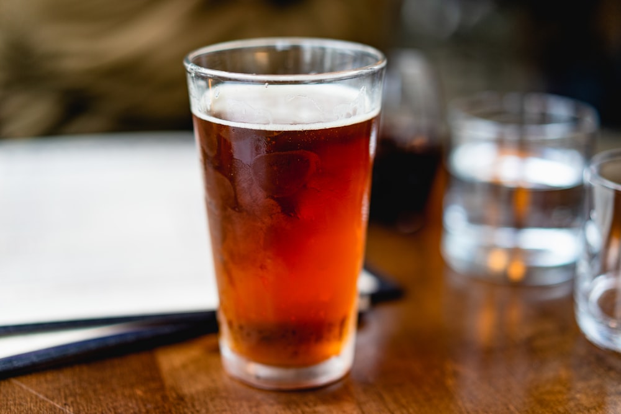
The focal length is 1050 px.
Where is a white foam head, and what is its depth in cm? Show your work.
Pixel: (285, 106)
Edge pixels: (194, 104), (378, 108)
Span in pixels = sqrt((378 - 194)**2 + (108 - 104)**2) = 184 px
True span ~ 7.8 cm
Depth = focal length * true span / span in pixels = 1050 * 7.8 / 184 = 44.5 cm
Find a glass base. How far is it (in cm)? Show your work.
Pixel: (287, 373)
Edge pixels: (226, 370), (350, 368)
Span in pixels = sqrt((350 - 226)**2 + (370 - 368)**2) = 124 px
True span ~ 5.7 cm
Depth = focal length * true span / span in pixels = 1050 * 5.7 / 124 = 48.3 cm
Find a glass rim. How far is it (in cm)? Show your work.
Pixel: (282, 46)
Edge pixels: (183, 61), (384, 57)
Span in pixels = sqrt((384 - 183)**2 + (61 - 57)**2) = 201 px
True span ~ 9.0 cm
Depth = focal length * true span / span in pixels = 1050 * 9.0 / 201 = 47.0 cm
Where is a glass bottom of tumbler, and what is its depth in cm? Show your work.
Pixel: (513, 257)
Edge pixels: (443, 255), (575, 259)
Span in pixels = sqrt((575 - 443)**2 + (259 - 255)**2) = 132 px
True span ~ 7.4 cm
Depth = focal length * true span / span in pixels = 1050 * 7.4 / 132 = 58.9 cm
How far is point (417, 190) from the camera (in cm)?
66.0
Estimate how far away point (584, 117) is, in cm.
60.1
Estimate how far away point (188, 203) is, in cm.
64.8
